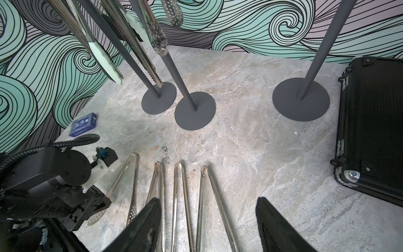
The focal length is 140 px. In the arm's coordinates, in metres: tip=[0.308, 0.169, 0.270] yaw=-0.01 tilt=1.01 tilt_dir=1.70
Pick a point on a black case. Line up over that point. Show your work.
Black case: pixel (371, 122)
Going straight down, the gripper lands at: (230, 212)
Gap right in the picture ≈ 0.304 m
Gap up in the picture ≈ 0.151 m
Picture right, in the arm's axes = (cos(yaw), sin(yaw)) = (cos(-0.01), sin(-0.01)) = (1.000, -0.010)
Picture up, in the arm's axes = (-sin(yaw), cos(yaw)) = (0.010, 1.000)
Move = gap right * picture right + gap up * picture up = 0.304 * (1.000, -0.010) + 0.151 * (0.010, 1.000) = (0.306, 0.148) m
New position = tip + move = (0.308, 0.169) + (0.306, 0.148) = (0.614, 0.317) m
Length of the move = sqrt(0.306^2 + 0.148^2) = 0.340 m
Lined up already (within 0.02 m)? 0.340 >= 0.02, so no
